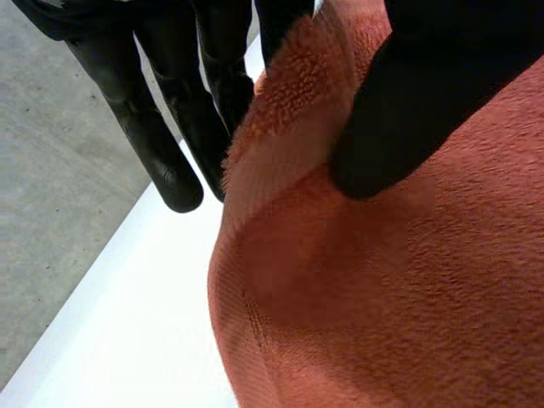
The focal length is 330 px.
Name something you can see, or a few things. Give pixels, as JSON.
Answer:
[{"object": "towel", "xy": [408, 307]}]

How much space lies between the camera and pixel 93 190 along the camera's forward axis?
537 mm

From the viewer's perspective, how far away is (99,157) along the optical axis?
544 mm

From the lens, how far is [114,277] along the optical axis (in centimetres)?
43.9

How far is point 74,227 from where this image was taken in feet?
1.706

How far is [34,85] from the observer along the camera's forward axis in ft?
1.600

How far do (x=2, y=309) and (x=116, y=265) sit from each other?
176mm

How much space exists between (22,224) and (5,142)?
0.388ft

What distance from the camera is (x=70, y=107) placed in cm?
51.8

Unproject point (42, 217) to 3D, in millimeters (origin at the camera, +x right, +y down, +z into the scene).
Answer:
(-343, 15, 492)

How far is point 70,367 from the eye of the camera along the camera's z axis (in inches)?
14.47

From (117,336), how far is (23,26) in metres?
0.465

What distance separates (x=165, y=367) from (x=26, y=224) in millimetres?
359

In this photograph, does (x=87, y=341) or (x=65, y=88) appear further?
(x=65, y=88)

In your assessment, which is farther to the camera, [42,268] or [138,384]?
[42,268]

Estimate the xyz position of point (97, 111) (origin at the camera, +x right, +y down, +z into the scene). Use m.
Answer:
(-0.288, -0.156, 0.543)

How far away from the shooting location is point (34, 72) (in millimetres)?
488
